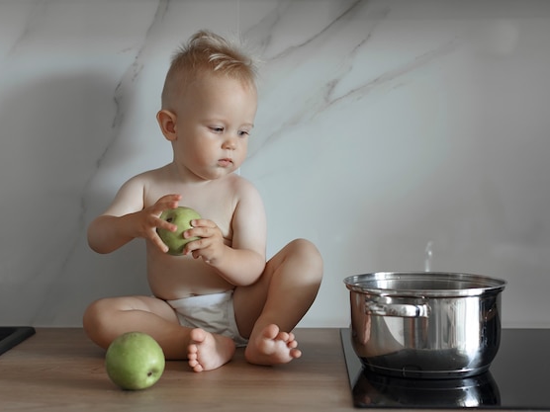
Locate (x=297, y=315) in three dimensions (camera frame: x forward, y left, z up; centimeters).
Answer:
(126, -4, -18)

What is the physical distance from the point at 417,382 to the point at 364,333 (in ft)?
0.33

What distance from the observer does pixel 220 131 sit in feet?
4.38

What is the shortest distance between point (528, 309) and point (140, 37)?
94cm

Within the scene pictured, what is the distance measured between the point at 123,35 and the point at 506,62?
76 centimetres

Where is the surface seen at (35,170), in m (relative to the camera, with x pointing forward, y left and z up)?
(1.55, 0.49, 0.07)

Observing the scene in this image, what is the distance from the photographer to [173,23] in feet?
5.01

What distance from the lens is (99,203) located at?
5.08 feet

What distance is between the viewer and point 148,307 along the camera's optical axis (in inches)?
53.2

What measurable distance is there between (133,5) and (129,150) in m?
0.29

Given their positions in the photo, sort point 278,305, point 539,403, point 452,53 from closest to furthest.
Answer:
point 539,403 < point 278,305 < point 452,53

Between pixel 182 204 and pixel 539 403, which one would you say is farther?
pixel 182 204

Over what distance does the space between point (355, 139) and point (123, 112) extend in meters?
0.47

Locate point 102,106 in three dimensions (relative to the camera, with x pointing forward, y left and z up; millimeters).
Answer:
(1539, 347, 201)

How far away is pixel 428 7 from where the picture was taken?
59.1 inches

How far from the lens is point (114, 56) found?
1536 millimetres

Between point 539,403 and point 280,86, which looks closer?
point 539,403

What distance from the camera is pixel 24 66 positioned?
5.07ft

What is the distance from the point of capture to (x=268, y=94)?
1520mm

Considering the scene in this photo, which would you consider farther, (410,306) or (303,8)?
(303,8)

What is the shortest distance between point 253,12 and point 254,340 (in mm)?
673

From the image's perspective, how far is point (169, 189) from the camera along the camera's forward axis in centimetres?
141

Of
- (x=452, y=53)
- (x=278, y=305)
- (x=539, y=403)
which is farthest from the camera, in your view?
(x=452, y=53)
